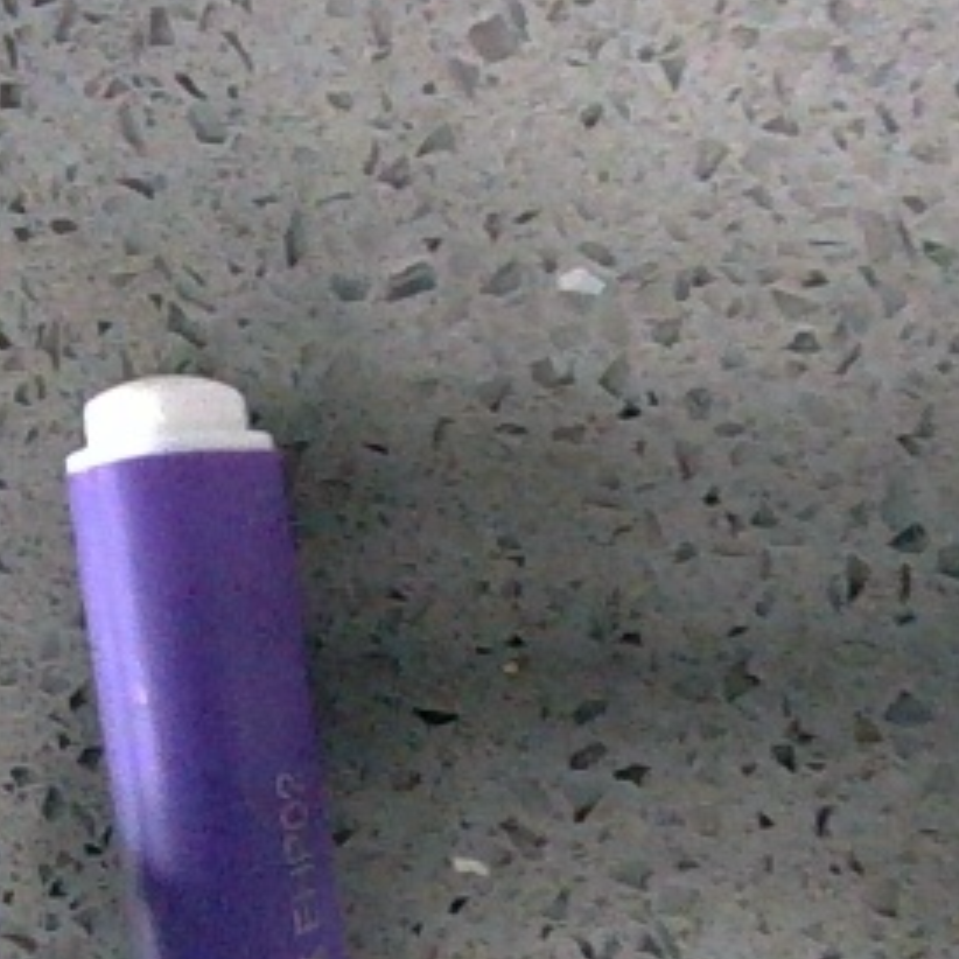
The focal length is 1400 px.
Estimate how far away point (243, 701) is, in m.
0.098
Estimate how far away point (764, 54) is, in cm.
10.6
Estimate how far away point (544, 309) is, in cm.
10.7
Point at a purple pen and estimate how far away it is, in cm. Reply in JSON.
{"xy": [176, 488], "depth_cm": 9.6}
